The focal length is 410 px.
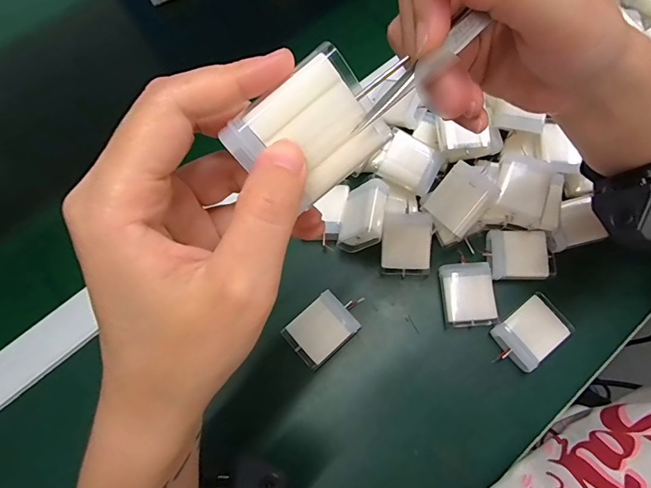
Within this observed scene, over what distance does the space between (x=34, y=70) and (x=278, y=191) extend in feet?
4.638

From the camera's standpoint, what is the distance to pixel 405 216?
32.6 cm

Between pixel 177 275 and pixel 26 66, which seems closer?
pixel 177 275

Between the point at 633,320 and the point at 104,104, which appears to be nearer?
the point at 633,320

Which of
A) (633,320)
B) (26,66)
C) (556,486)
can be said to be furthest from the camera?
(26,66)

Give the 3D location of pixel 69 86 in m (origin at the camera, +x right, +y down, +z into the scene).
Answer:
(-0.728, -0.455, 1.254)

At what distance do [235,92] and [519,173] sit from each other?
0.798 ft

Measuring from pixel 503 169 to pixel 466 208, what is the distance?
42mm

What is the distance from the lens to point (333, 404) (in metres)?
0.323

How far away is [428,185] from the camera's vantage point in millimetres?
337

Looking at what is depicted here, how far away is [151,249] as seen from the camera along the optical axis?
13.0 cm

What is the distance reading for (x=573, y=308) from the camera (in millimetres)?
324

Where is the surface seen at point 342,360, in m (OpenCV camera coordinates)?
(0.015, 0.095, 0.330)

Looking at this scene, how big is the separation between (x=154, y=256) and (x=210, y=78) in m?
0.058

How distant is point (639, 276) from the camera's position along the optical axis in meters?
0.311

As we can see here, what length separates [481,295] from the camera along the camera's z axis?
318 mm

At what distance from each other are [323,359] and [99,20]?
1295 millimetres

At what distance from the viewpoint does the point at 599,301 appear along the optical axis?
32.2 centimetres

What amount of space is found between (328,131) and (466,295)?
0.221 metres

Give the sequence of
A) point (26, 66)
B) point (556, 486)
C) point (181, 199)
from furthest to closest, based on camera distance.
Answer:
point (26, 66)
point (556, 486)
point (181, 199)

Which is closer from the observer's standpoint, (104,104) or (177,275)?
(177,275)

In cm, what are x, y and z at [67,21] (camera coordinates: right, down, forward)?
(-68.5, -59.7, 117.1)

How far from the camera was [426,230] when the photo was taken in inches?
12.73
